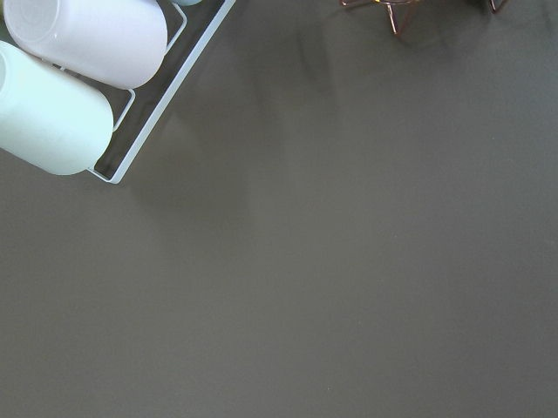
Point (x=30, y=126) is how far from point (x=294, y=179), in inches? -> Around 8.3in, point to point.
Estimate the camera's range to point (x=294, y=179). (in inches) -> 14.8in from the camera.
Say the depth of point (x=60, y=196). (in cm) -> Somewhere near 39.8cm.
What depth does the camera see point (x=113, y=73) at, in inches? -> 11.4in or so.
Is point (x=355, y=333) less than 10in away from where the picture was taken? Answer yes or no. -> No.
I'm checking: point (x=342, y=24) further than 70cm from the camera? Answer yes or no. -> No.
